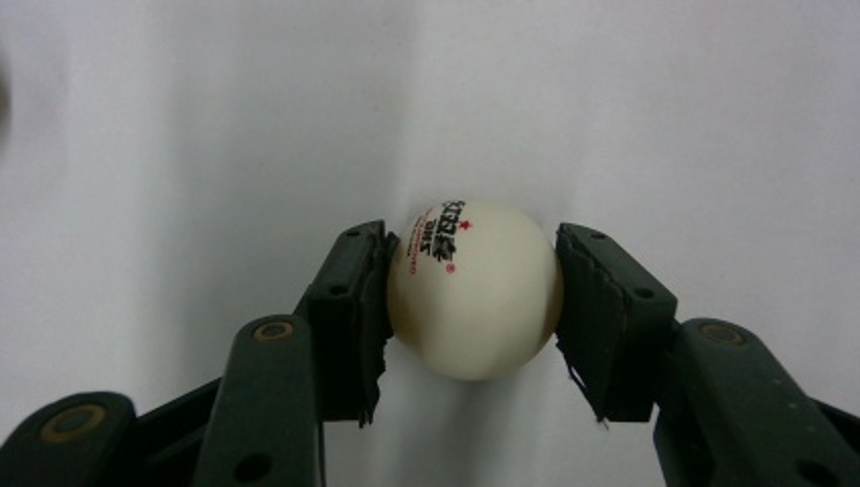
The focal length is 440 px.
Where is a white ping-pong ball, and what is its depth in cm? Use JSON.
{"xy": [477, 291], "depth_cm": 7.1}
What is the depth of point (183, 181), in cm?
12.0
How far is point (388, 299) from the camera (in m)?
0.085
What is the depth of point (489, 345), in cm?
7.3
